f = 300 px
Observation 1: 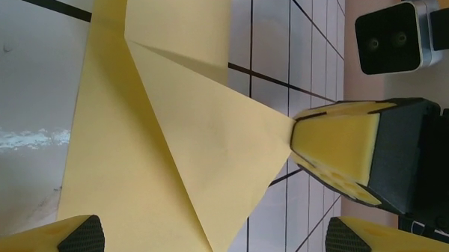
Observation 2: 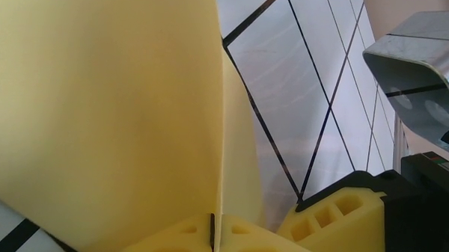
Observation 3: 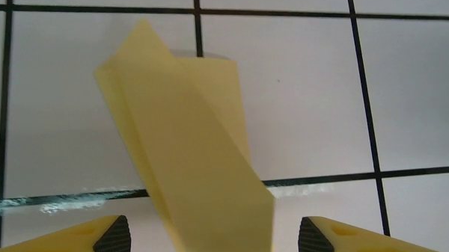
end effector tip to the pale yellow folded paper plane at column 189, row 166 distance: 61 millimetres
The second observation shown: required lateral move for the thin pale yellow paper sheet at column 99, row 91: left
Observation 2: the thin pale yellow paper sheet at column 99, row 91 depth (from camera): 84 millimetres
